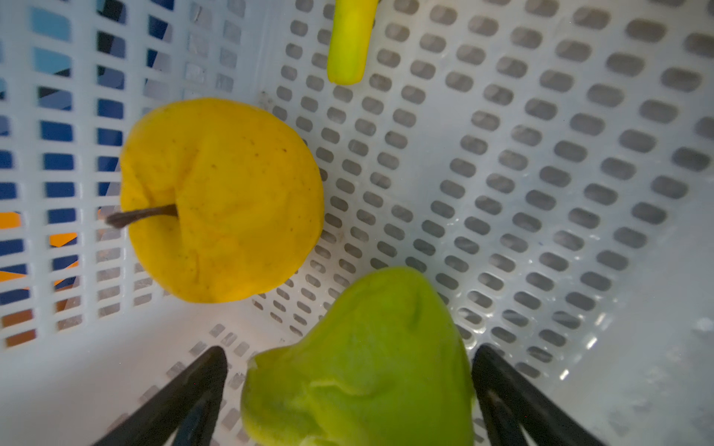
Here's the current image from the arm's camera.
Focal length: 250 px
Estimate the distance between the camera and the yellow round fruit at [220, 200].
Answer: Around 7.3 cm
Depth of the banana at [347, 42] from the viewer?
Answer: Around 9.9 cm
what depth is the green pear at [359, 367] at
Answer: Around 8.1 cm
So which is further, the spot at [184, 394] or the spot at [439, 290]?
Answer: The spot at [439, 290]
Who is nearer to the camera, the spot at [237, 171] or the spot at [105, 183]?
Answer: The spot at [237, 171]
The spot at [90, 205]: less than 6 cm from camera? Reply YES or NO.
Answer: NO
Are the camera and the spot at [402, 179] separated by more than 5 cm? Reply YES or NO.
Answer: YES
Tell me how far into the scene the spot at [637, 406] sits, measured from the camera.
Answer: Around 8.7 cm
